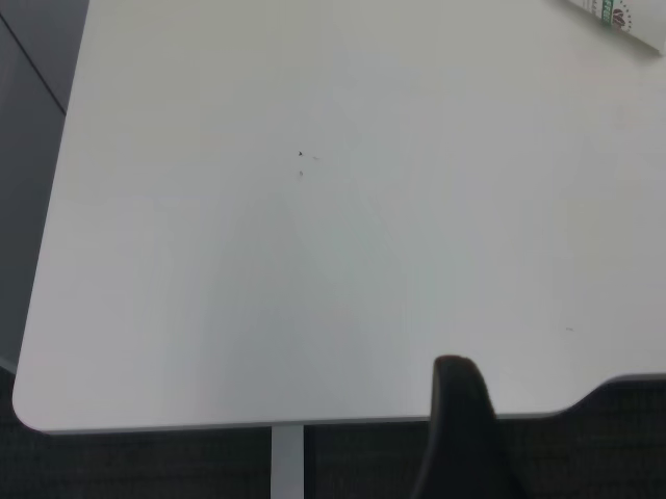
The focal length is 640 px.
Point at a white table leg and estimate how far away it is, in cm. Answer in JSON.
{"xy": [287, 464], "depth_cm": 122.8}
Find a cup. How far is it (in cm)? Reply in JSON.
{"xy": [619, 19], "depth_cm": 62.0}
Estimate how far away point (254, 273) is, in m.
0.547
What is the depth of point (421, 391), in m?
0.497
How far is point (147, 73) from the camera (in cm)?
64.9
